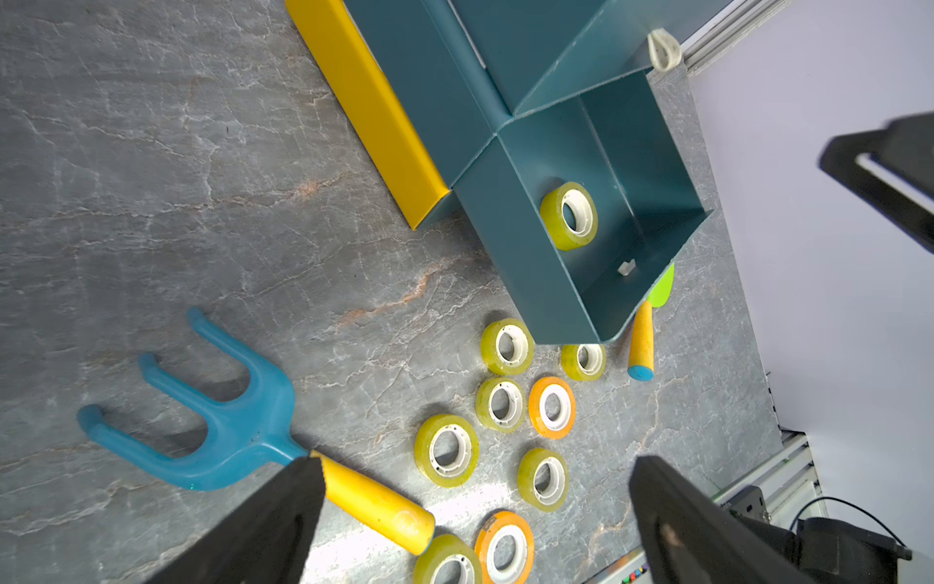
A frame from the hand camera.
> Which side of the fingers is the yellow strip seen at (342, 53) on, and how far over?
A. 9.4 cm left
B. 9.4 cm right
A. 9.4 cm left
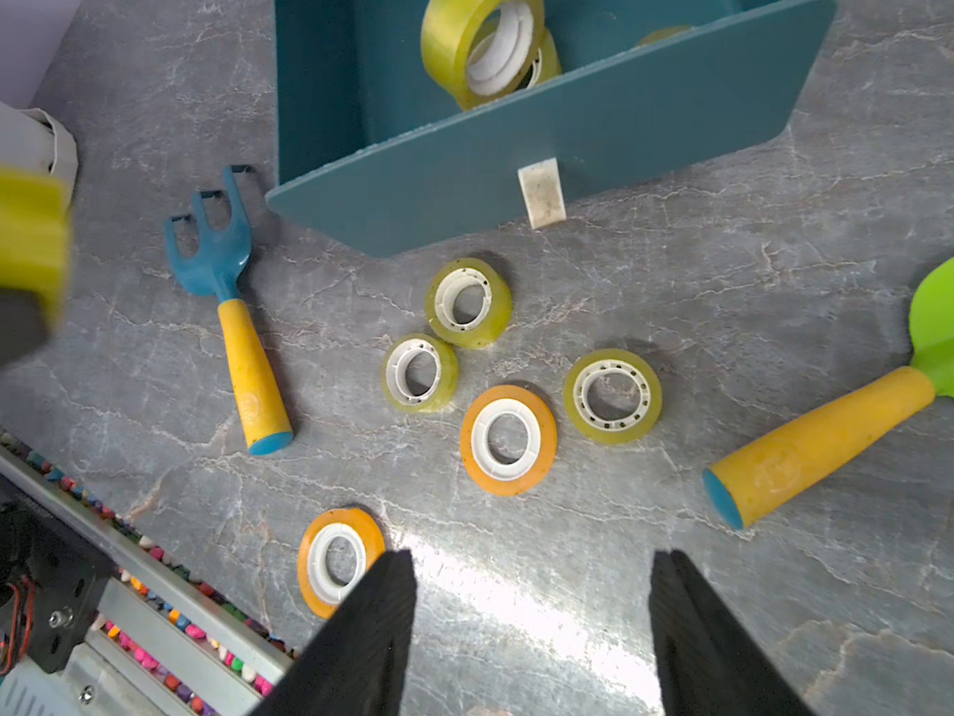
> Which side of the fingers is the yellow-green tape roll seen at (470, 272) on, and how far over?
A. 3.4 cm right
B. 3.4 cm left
B. 3.4 cm left
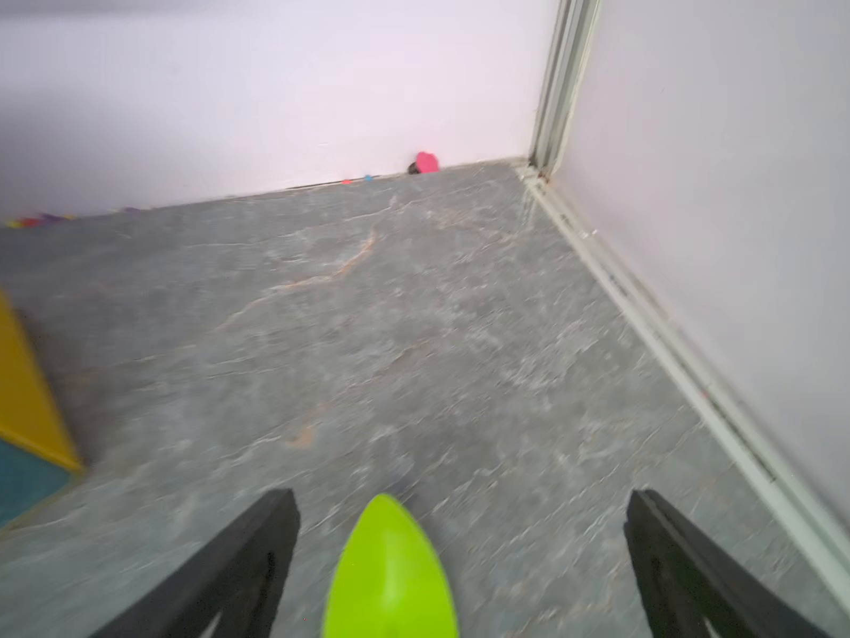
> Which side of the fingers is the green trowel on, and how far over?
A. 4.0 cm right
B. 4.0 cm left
B. 4.0 cm left
